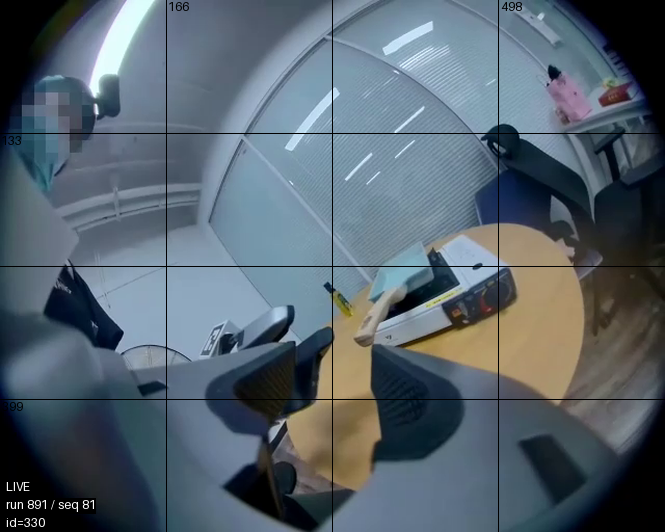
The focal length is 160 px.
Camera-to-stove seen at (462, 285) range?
0.24 m.
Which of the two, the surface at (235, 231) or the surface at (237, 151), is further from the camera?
The surface at (235, 231).
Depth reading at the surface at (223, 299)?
1.40 m.
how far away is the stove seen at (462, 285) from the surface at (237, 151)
1.79 m.
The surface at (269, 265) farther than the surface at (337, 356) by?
0.88 m.
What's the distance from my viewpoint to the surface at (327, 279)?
1.21 m.
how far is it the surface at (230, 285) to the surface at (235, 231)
0.58 m.
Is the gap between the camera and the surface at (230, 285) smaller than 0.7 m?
No.
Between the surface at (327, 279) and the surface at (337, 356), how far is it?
0.74 m.
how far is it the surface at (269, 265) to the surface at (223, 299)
0.63 m.
